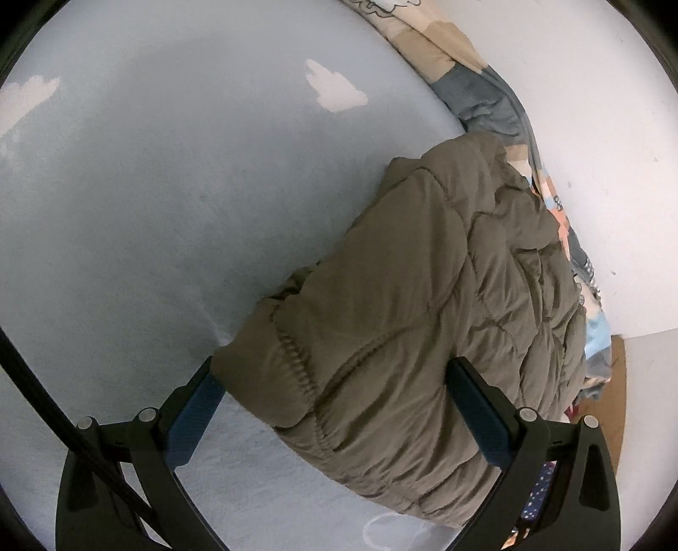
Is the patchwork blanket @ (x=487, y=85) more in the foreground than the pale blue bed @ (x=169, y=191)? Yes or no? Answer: No.
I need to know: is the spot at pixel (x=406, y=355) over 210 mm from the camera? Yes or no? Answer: No.
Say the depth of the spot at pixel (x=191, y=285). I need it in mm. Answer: I'd say 106 mm.
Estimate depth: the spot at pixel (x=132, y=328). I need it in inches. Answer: Looks like 3.4 in.
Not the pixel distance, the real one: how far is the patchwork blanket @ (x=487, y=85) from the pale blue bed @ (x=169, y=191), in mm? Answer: 507 mm or so.
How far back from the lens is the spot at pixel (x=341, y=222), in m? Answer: I'd say 0.168 m.
